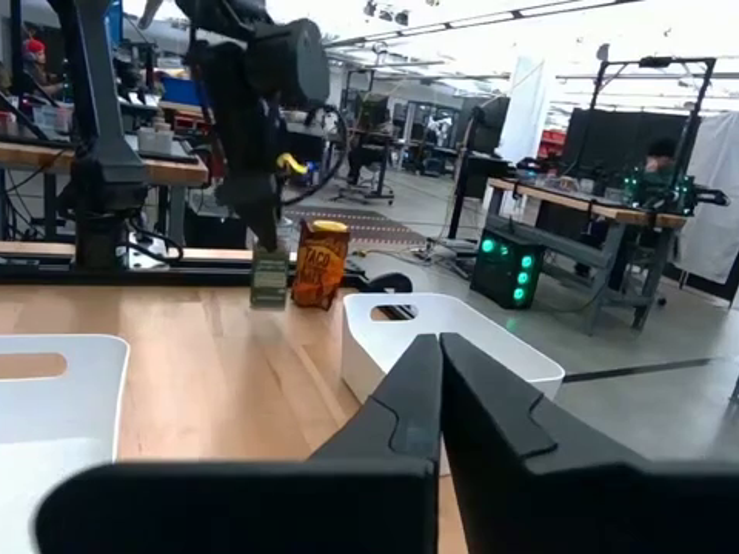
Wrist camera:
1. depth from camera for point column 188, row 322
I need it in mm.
592 millimetres
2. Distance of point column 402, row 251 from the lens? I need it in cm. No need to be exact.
454 centimetres
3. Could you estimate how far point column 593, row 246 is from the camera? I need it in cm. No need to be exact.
354 centimetres
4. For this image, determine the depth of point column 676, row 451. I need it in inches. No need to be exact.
81 inches
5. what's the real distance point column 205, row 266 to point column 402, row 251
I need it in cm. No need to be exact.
383 centimetres
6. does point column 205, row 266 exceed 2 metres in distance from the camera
Nope
